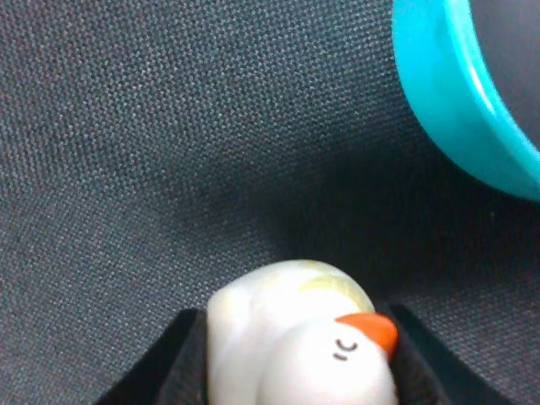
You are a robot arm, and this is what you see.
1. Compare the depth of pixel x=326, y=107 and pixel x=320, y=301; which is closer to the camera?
pixel x=320, y=301
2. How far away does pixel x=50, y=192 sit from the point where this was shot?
166 millimetres
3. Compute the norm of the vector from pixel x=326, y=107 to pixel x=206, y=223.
50 millimetres
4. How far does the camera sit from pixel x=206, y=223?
168 millimetres
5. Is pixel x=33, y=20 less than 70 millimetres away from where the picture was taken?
nope
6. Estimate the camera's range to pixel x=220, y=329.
111 millimetres
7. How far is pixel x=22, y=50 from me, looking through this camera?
163 millimetres
